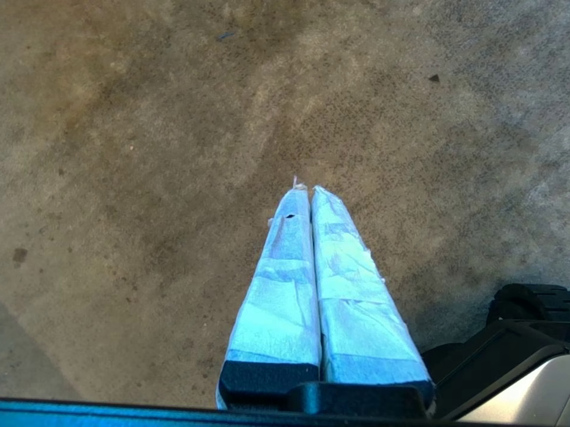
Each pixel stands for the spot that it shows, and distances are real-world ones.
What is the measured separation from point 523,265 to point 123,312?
59.4cm

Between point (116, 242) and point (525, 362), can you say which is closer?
point (525, 362)

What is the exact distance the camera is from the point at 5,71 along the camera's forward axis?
52.8 centimetres

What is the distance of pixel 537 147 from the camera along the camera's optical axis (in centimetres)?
55.5

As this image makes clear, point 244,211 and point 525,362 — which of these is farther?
point 244,211

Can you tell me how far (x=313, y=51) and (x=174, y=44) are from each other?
19.4 cm

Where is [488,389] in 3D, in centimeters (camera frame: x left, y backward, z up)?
(-17.1, -32.4, -14.8)

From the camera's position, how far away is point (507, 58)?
1.784 feet

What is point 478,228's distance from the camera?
22.15 inches

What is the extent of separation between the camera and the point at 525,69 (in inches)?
21.48

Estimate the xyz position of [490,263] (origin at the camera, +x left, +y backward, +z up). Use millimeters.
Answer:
(-299, -567, -74)

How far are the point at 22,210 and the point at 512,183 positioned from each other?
71.1 centimetres

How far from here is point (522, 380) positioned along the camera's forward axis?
0.315 metres

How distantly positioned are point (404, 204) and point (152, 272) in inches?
14.92

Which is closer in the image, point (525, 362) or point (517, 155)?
point (525, 362)

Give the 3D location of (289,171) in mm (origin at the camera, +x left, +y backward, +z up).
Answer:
(-4, -549, 59)

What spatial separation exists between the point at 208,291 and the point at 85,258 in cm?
18.7

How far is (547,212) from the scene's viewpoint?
0.563 m

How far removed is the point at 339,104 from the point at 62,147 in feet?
1.313

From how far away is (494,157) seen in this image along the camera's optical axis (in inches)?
21.83

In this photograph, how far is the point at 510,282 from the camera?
1.870 feet
